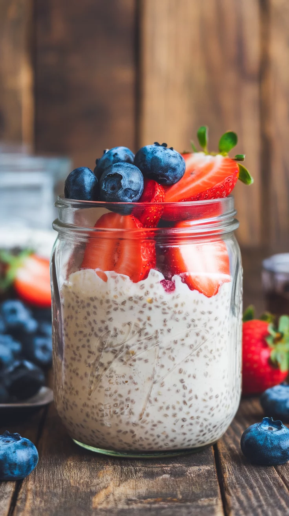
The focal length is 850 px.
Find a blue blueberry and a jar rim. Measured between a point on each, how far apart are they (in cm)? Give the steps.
Blue blueberry: at (160, 163), depth ≈ 32.0 cm
Jar rim: at (183, 212), depth ≈ 32.2 cm
Difference in the image plane ≈ 2.0 cm
Depth difference = 32.2 - 32.0 = 0.2 cm
Distance = √(difference in the image plane² + depth difference²) = √(2.0² + 0.2²) = 2.0 cm
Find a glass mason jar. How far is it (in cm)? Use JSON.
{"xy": [145, 324], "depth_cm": 32.0}
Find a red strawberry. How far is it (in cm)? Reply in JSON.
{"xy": [208, 172], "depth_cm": 33.3}
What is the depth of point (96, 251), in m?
0.327
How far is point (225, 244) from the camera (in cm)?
34.5
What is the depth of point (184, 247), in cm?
32.5
